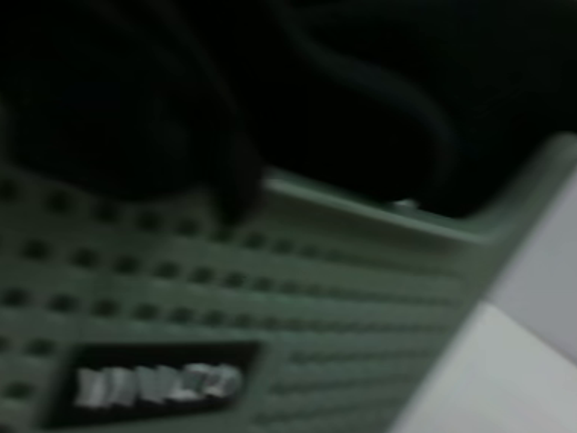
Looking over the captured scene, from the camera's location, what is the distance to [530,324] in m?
0.841

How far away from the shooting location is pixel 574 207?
0.825 metres

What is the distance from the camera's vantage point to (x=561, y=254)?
830 millimetres

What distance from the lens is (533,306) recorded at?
0.842m
